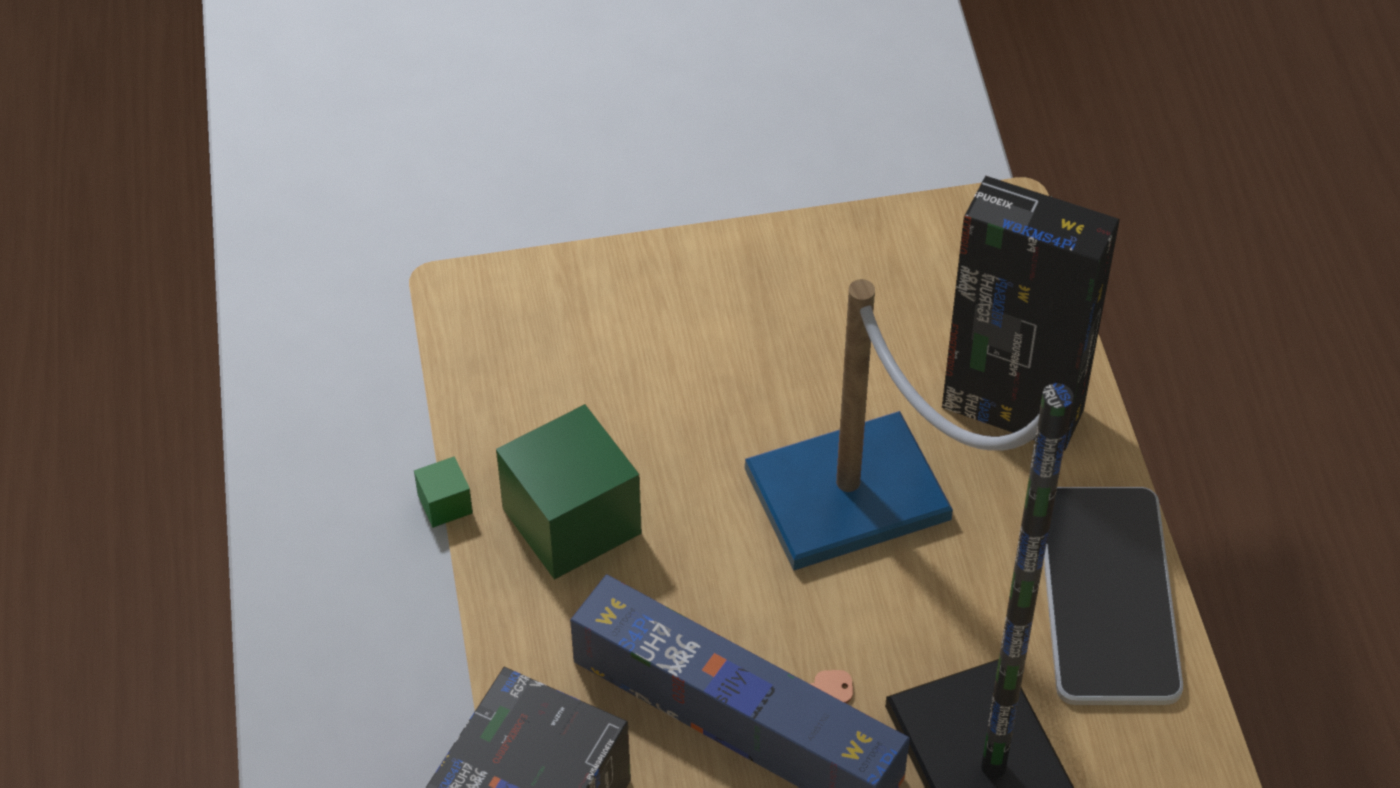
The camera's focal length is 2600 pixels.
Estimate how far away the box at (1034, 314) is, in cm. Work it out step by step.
True size ≈ 8.6 cm
Endpoints: (954, 299), (1099, 326)
Size in pixels = sqrt((1099 - 954)^2 + (326 - 299)^2) = 147 px
Depth = focal length * true size / size in pixels = 2600 * 8.6 / 147 = 152.1 cm
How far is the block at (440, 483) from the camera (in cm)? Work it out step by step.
True size ≈ 3.6 cm
Endpoints: (433, 463), (453, 519)
Size in pixels = sqrt((453 - 433)^2 + (519 - 463)^2) = 59 px
Depth = focal length * true size / size in pixels = 2600 * 3.6 / 59 = 158.6 cm
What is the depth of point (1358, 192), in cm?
280.8
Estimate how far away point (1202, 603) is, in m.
2.49
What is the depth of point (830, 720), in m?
1.42
